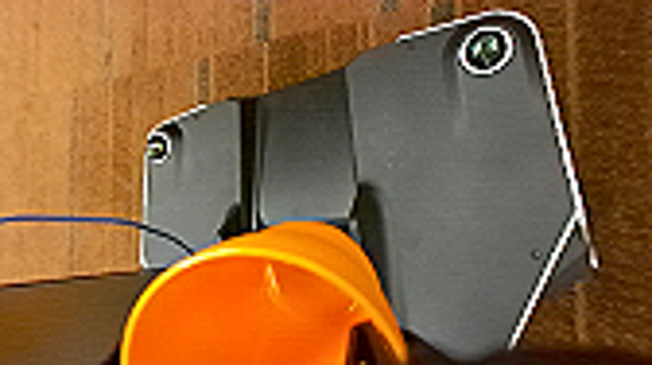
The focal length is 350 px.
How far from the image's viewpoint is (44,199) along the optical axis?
1.23 metres

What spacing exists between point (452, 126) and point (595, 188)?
36.5 centimetres

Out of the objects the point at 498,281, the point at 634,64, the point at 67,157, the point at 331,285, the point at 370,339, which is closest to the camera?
the point at 370,339

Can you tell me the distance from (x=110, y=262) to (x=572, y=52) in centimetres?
126.9

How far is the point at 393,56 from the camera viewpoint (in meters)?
0.45

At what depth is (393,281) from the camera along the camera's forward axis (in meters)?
0.42

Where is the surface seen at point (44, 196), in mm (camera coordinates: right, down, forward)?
(-987, 48, 1232)

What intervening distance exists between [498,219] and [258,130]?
0.37 m

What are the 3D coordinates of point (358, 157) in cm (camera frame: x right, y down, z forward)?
(4.4, -3.3, 45.9)

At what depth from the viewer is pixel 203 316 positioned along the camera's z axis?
0.13m

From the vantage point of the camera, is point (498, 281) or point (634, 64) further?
point (634, 64)

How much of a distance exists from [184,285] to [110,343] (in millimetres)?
161

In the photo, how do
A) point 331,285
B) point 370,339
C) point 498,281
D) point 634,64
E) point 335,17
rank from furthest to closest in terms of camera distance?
point 335,17 > point 634,64 > point 498,281 > point 331,285 > point 370,339

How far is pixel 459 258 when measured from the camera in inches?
15.57

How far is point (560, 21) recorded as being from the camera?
2.022ft

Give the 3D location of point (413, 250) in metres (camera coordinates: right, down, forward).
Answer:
(0.104, 0.081, 0.415)

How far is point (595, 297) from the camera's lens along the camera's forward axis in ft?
1.92

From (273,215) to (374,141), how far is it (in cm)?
18.9

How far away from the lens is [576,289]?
1.953 feet

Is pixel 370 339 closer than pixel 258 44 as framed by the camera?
Yes

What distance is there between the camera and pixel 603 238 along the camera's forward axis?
58.6 centimetres

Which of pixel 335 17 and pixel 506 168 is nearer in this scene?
pixel 506 168

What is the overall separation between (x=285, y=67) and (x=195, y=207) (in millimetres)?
430
